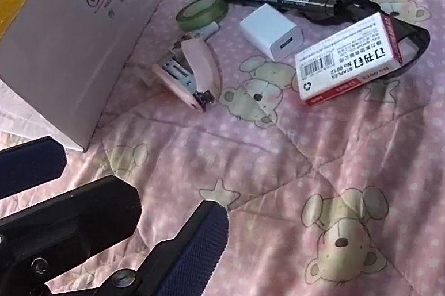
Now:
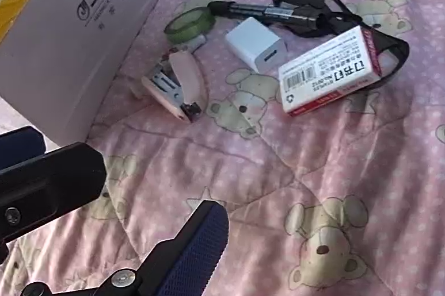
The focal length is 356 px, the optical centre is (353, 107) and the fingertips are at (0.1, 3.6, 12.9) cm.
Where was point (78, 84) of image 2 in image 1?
[87, 72]
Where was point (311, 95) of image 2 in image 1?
[330, 83]
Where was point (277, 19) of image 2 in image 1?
[293, 6]
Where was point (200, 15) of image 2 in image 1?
[212, 2]
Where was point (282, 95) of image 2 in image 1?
[299, 83]
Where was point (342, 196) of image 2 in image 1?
[362, 187]
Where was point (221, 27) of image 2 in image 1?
[235, 14]
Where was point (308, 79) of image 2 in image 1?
[326, 66]
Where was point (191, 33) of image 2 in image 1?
[204, 20]
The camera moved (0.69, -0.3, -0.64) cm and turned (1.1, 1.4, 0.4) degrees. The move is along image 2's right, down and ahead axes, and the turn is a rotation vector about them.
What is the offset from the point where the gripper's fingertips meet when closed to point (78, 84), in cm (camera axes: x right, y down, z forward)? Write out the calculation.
In image 1: (87, 72)
Lens distortion: too large to triangulate
Estimated depth ≈ 23.7 cm
Right of the camera ≈ -23.5 cm
Down from the camera ≈ -2.0 cm
Offset = (right, down, depth) − fingertips = (-23.5, -2.0, 23.7) − (0.1, 3.6, 12.9) = (-23.6, -5.6, 10.8) cm
Would the fingertips close on that exact spot? no
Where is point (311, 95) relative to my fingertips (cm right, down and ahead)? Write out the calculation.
In image 1: (330, 83)
Lens distortion: small
With the camera's turn undone = (330, 83) rotated by (-1.1, -1.4, -0.4) degrees = (321, 90)
Shift in x = 321 − 311 = 10 px
Pixels from centre = 321 − 353 = -32 px
Depth = (focal length × move right − pixels from centre × move ahead) ÷ shift = (356 × 0.69 − (-32) × (-0.64)) ÷ 10 = (245.64 − 20.48) ÷ 10 = 225.16 ÷ 10 = 22.5 cm
Right of the camera = (x − centre x) × depth ÷ focal length = (311 − 353) × 22.5 ÷ 356 = -2.7 cm
Down from the camera = (y − centre y) × depth ÷ focal length = (95 − 107) × 22.5 ÷ 356 = -0.8 cm
Offset = (right, down, depth) − fingertips = (-2.7, -0.8, 22.5) − (0.1, 3.6, 12.9) = (-2.8, -4.4, 9.6) cm
Would the fingertips close on that exact spot? no
